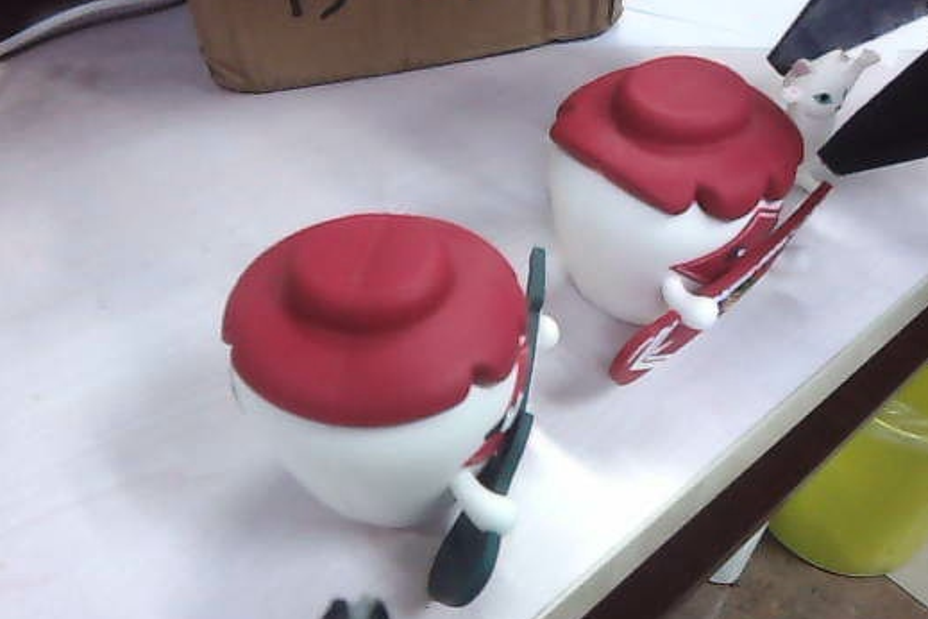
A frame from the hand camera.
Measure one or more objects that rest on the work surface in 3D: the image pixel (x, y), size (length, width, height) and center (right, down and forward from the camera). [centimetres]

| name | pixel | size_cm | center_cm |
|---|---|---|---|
| red and white figurine | [383, 360] | [6.3, 5.0, 7.5] | [-1.8, 2.0, 19.0] |

